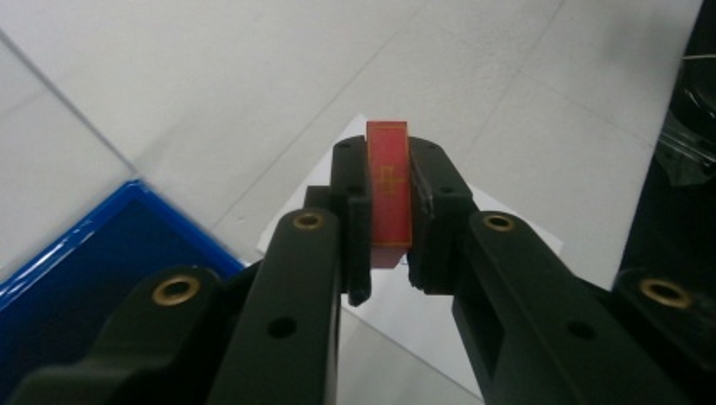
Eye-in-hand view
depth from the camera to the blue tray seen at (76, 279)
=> Roughly 162mm.
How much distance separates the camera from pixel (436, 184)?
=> Roughly 90mm.
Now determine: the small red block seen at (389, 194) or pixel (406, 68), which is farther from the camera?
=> Pixel (406, 68).
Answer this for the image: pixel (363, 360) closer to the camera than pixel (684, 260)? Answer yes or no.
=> Yes.
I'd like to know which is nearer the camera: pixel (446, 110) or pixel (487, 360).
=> Pixel (487, 360).
